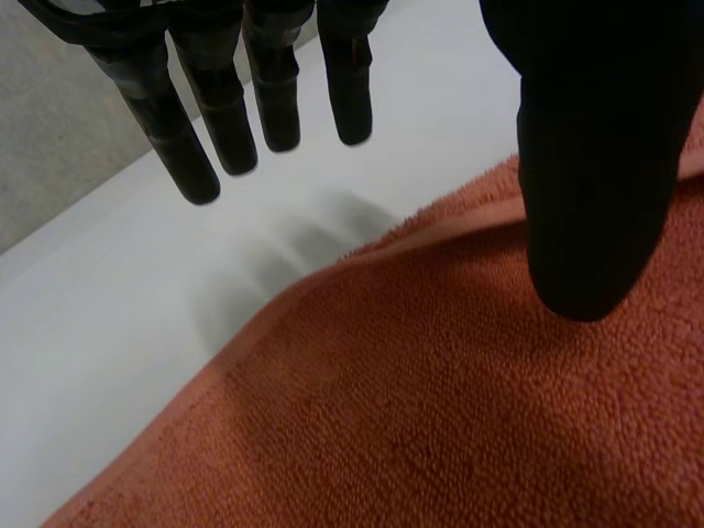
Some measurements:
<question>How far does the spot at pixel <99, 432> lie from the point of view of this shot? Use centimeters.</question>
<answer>The spot at pixel <99, 432> is at a depth of 19.0 cm.</answer>
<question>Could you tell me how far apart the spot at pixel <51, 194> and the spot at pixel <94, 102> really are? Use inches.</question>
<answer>The real-world distance between the spot at pixel <51, 194> and the spot at pixel <94, 102> is approximately 4.9 in.</answer>
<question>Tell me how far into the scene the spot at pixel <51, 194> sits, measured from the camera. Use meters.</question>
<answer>In camera coordinates, the spot at pixel <51, 194> has a depth of 0.526 m.</answer>
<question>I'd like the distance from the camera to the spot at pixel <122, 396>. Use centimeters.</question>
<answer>The range from the camera to the spot at pixel <122, 396> is 20.1 cm.</answer>
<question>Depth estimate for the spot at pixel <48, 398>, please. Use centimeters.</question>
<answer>From where the picture was taken, the spot at pixel <48, 398> is about 22.8 cm away.</answer>
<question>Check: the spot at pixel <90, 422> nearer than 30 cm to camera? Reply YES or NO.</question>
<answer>YES</answer>
